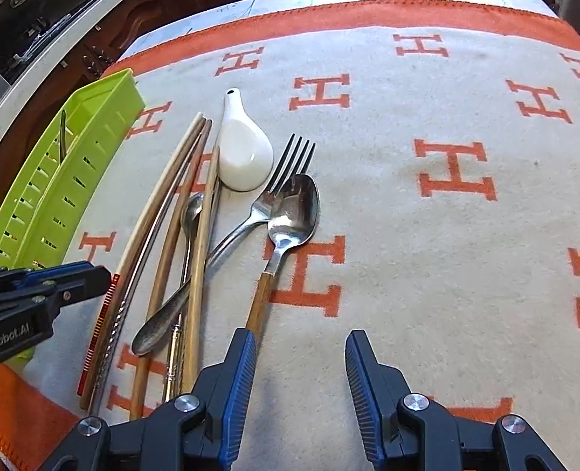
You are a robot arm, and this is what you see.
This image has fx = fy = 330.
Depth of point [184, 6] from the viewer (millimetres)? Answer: Approx. 795 millimetres.
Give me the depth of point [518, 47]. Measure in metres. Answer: Approx. 0.220 metres.
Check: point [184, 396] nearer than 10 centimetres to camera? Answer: Yes.
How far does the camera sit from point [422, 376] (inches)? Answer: Approx. 5.2 inches.
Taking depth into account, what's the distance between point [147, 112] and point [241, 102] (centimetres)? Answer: Approx. 11.9 centimetres.
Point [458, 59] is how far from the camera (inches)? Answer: Approx. 8.9 inches.
